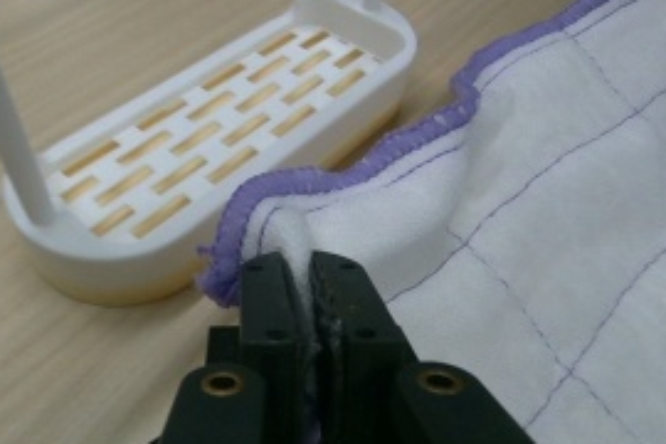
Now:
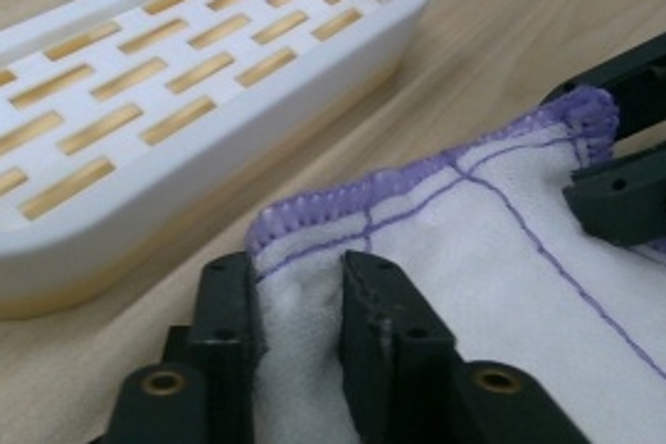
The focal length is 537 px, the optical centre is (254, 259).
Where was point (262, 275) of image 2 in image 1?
[296, 267]
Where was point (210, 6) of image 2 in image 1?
[250, 79]
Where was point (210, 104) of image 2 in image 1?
[253, 152]
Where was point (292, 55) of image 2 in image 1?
[312, 110]
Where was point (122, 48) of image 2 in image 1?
[189, 117]
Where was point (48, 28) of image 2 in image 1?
[138, 108]
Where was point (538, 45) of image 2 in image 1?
hidden
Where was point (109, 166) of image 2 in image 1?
[187, 200]
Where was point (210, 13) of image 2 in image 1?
[250, 85]
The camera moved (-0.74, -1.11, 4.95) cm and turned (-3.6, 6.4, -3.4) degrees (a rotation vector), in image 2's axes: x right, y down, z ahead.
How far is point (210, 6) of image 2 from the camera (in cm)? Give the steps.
Same point in image 1: (250, 79)
Lens distortion: small
Without the rotation = (250, 79) rotated by (3.6, -6.4, 3.4) degrees = (201, 38)
Parallax in y = 38 - 6 = 32 px
Pixels from centre = 38 - 259 = -221 px
Depth = (focal length * move down - pixels from centre * move ahead) / parallax = (537 * (-1.11) - (-221) * 4.95) / 32 = (-596.07 - (-1093.95)) / 32 = 497.88 / 32 = 15.6 cm
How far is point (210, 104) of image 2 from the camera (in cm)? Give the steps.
Same point in image 1: (253, 152)
Lens distortion: small
Without the rotation = (253, 152) rotated by (3.6, -6.4, 3.4) degrees = (200, 114)
Parallax in x = 200 - 210 = -10 px
Pixels from centre = 200 - 254 = -54 px
Depth = (focal length * move right - pixels from centre * move ahead) / parallax = (537 * (-0.74) - (-54) * 4.95) / (-10) = (-397.38 - (-267.3)) / (-10) = -130.08 / (-10) = 13.0 cm
